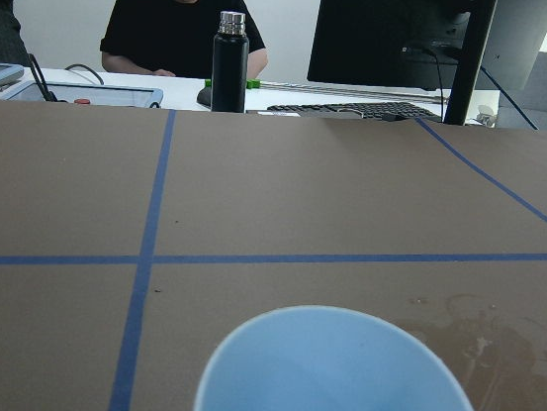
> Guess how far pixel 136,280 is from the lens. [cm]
~32 cm
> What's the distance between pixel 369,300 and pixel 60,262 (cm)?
~22 cm
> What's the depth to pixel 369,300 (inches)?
~13 in
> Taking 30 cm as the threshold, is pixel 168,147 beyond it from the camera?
yes
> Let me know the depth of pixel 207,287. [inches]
~13 in
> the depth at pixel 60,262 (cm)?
~33 cm
